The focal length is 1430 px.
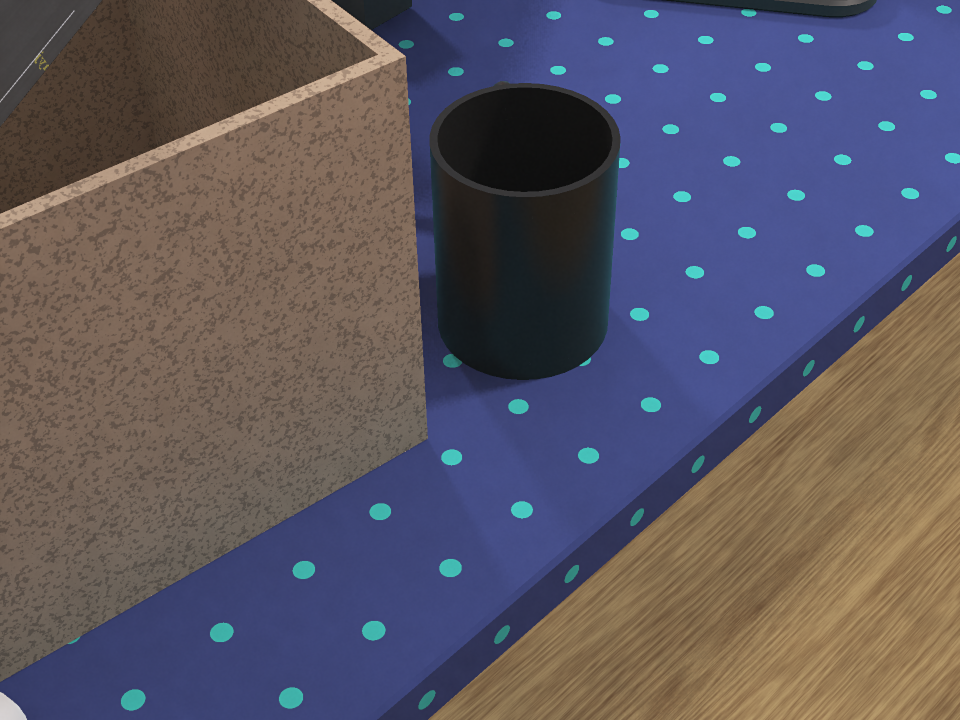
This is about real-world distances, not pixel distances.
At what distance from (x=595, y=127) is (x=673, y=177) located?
4.81 inches

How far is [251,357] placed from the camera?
46.0 cm

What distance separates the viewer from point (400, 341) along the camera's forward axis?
50.3cm

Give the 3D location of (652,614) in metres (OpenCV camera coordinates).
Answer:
(0.167, 0.246, 1.386)

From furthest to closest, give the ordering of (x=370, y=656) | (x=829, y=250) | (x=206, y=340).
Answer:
1. (x=829, y=250)
2. (x=370, y=656)
3. (x=206, y=340)

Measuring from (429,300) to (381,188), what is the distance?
15.3 centimetres

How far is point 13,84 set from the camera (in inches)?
17.08

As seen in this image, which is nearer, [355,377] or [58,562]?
[58,562]

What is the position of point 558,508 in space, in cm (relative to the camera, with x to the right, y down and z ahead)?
(2.9, 5.4, 52.3)

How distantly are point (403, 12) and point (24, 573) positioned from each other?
41.5cm

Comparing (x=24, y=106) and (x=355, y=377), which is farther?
(x=24, y=106)

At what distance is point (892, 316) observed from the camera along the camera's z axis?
5.505 ft

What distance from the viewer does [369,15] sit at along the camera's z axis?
743 mm

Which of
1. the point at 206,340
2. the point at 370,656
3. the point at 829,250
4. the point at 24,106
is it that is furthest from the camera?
the point at 829,250

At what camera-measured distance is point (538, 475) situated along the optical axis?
53.4 centimetres

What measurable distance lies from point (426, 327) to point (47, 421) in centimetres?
20.3

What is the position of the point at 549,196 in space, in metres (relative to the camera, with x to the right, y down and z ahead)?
(0.024, -0.058, 0.505)

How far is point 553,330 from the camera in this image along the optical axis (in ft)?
1.812

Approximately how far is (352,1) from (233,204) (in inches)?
13.87

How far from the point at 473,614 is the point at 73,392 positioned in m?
0.157

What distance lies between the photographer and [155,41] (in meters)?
0.578

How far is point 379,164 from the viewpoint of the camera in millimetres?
446

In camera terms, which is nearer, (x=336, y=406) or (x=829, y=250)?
(x=336, y=406)
